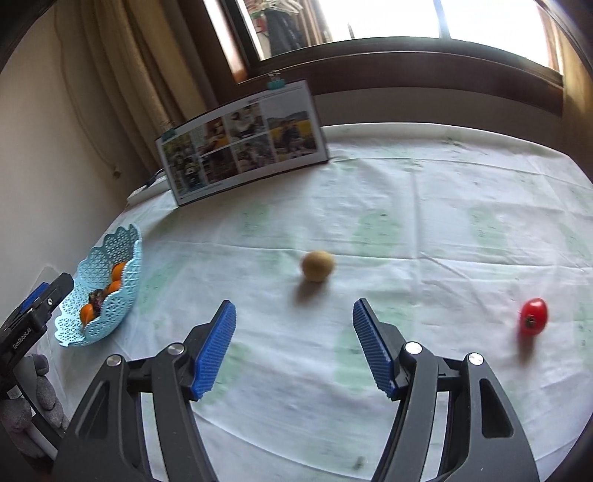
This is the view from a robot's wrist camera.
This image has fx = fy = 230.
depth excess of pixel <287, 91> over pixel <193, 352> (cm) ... 22.1
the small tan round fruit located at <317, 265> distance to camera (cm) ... 18.1
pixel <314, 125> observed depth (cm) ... 31.7
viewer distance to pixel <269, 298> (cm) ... 19.3
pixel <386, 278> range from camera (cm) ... 17.3
